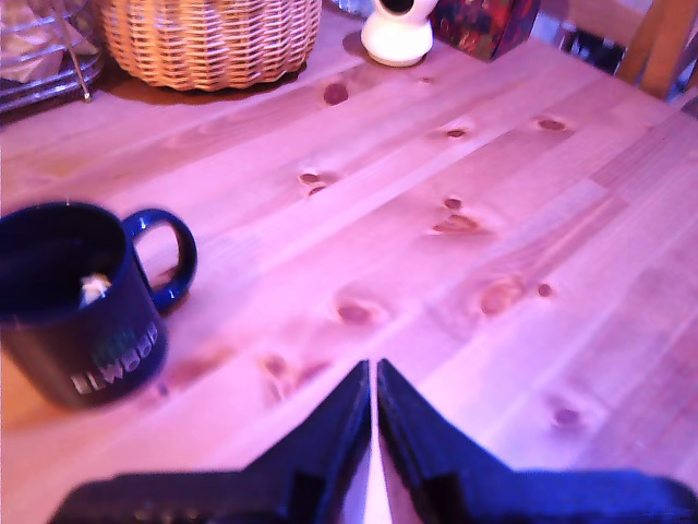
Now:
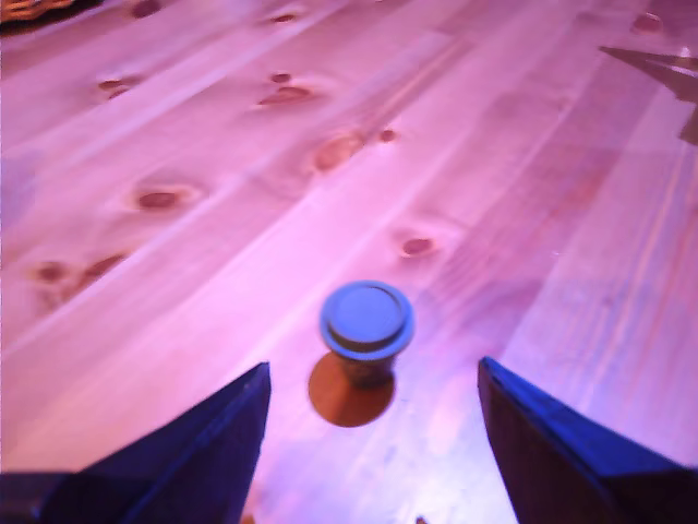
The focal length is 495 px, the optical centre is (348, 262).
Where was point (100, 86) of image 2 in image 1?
[302, 178]
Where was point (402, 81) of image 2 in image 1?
[560, 232]
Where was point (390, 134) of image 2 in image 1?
[547, 290]
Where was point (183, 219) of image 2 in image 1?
[375, 339]
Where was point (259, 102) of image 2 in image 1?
[433, 226]
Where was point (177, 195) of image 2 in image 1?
[369, 313]
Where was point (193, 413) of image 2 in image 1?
on the gripper
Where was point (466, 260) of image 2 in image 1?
[607, 442]
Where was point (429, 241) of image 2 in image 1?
[577, 414]
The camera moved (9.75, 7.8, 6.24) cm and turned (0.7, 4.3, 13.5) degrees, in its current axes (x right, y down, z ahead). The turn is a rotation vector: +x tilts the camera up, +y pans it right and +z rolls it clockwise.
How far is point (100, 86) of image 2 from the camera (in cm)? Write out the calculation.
In image 1: (302, 178)
Lens distortion: small
Without the rotation = (302, 178) rotated by (-0.7, -4.3, -13.5) degrees = (247, 201)
Shift in x = 247 - 100 = 147 px
Pixels from centre = 247 - 348 = -101 px
Depth = (focal length × move right - pixels from centre × move ahead) / shift = (495 × 9.75 - (-101) × 6.24) / 147 = (4826.25 - (-630.24)) / 147 = 5456.49 / 147 = 37.1 cm
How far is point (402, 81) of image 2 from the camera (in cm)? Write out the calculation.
In image 1: (560, 232)
Lens distortion: small
Without the rotation = (560, 232) rotated by (-0.7, -4.3, -13.5) degrees = (506, 196)
Shift in y = 196 - 81 = 115 px
Pixels from centre = 196 - 262 = -66 px
Depth = (focal length × move down - pixels from centre × move ahead) / shift = (495 × 7.8 - (-66) × 6.24) / 115 = (3861 - (-411.84)) / 115 = 4272.84 / 115 = 37.2 cm
